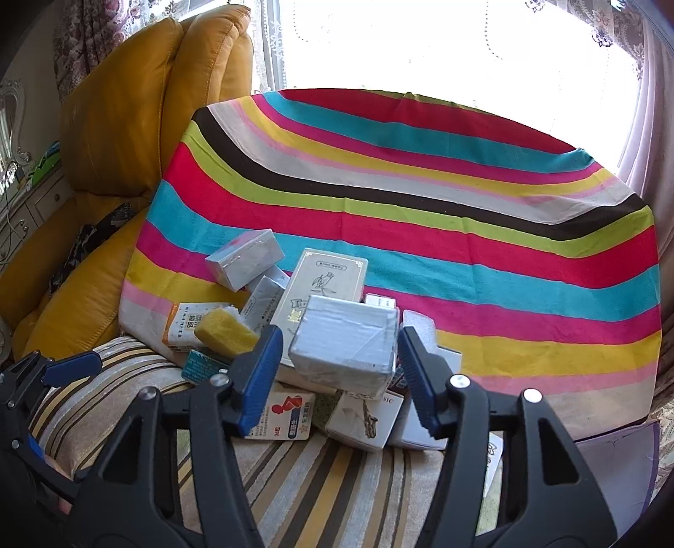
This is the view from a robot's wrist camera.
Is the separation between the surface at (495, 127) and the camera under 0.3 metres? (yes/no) No
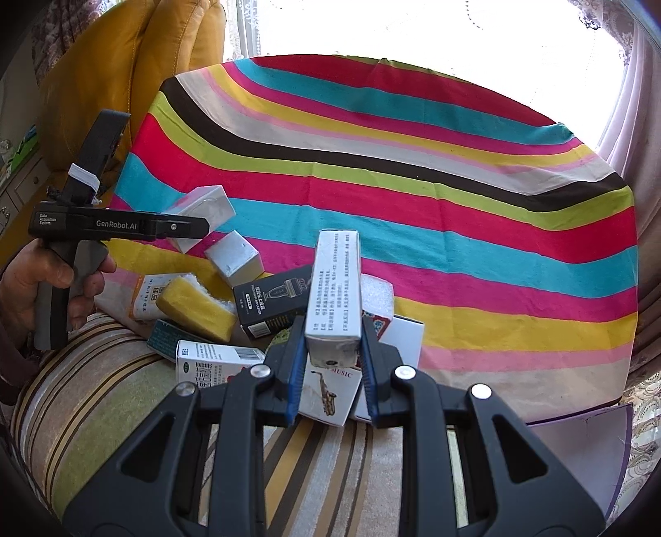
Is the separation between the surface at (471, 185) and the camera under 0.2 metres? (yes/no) No
